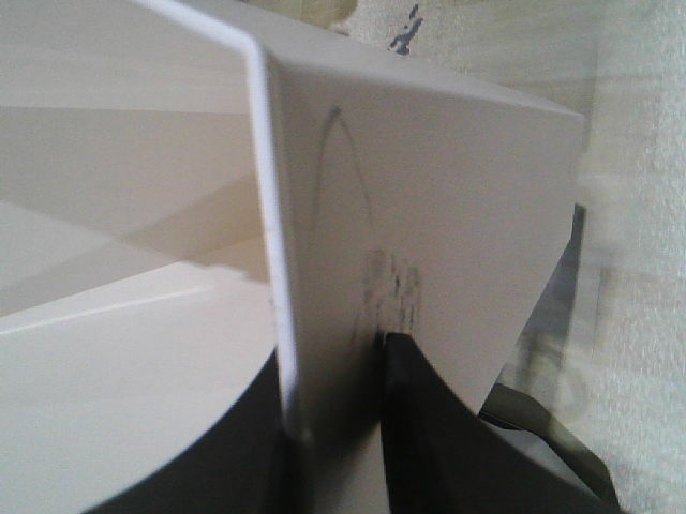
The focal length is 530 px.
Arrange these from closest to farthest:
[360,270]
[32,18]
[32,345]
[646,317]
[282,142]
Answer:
[282,142], [360,270], [32,18], [32,345], [646,317]

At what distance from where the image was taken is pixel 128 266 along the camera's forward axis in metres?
0.42

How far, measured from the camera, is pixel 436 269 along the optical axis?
150mm

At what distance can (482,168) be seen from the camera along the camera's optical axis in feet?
0.57

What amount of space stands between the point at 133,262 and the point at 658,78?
65.0 centimetres

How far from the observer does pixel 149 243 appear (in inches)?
16.84

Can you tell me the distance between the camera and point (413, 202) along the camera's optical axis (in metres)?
0.13

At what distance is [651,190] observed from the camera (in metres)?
0.70

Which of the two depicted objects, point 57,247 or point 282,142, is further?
point 57,247

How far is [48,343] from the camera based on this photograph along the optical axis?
0.36 meters

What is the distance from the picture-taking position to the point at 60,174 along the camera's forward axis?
36.1cm

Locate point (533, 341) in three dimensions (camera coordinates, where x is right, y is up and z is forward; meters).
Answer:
(0.276, -0.148, 0.788)

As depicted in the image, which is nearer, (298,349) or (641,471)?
(298,349)

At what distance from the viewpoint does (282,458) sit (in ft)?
0.23

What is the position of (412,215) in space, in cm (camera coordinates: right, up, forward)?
(1.6, 0.6, 13.1)

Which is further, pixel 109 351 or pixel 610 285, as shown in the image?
pixel 610 285

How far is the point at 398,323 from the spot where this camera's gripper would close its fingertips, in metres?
0.02

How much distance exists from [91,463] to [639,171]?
2.311ft

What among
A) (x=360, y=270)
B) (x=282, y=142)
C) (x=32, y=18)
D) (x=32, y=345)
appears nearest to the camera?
(x=282, y=142)

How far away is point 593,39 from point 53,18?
727 millimetres

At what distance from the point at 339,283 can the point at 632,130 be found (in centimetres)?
71.8

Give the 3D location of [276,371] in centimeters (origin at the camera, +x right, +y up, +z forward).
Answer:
(-1.2, -2.3, 9.5)

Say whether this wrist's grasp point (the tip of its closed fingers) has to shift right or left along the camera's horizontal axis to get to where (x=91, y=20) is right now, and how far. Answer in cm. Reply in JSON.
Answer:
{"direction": "left", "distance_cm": 6.2}

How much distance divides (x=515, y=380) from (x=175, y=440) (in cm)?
55.5

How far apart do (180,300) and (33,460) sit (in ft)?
0.53

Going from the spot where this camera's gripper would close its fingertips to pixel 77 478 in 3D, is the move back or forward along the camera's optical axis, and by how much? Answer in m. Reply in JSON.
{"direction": "forward", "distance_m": 0.129}

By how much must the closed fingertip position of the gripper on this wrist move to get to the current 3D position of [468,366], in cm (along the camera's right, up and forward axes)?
(4.4, -1.5, 6.9)
